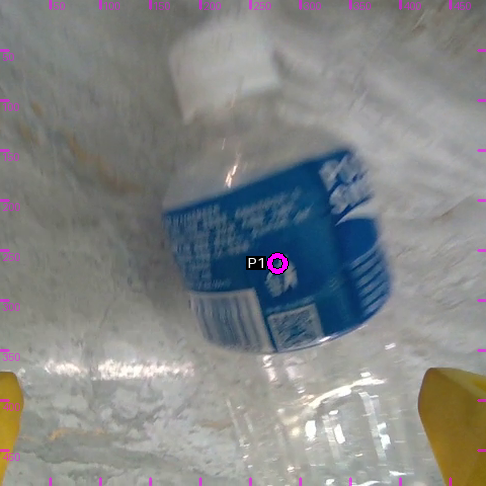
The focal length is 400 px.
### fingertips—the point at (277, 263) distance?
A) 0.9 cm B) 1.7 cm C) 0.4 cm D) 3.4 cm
D

